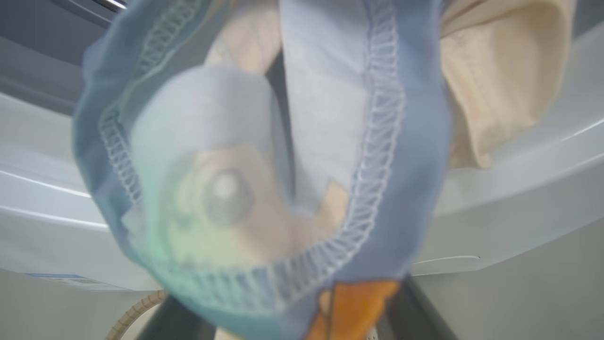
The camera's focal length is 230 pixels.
the depth at the surface at <534, 39>?
a. 1.8 centimeters
b. 3.6 centimeters
c. 7.1 centimeters
c
How far away from the viewer does the surface at <48, 198> sit?
a. 7.5 centimeters
b. 13.2 centimeters
b
Which is closer: the surface at <553, 254>, the surface at <77, 234>?
a. the surface at <77, 234>
b. the surface at <553, 254>
a
Depth reading at the surface at <556, 271>?
a. 35.8 centimeters
b. 22.7 centimeters
c. 9.1 centimeters
d. 14.4 centimeters
a
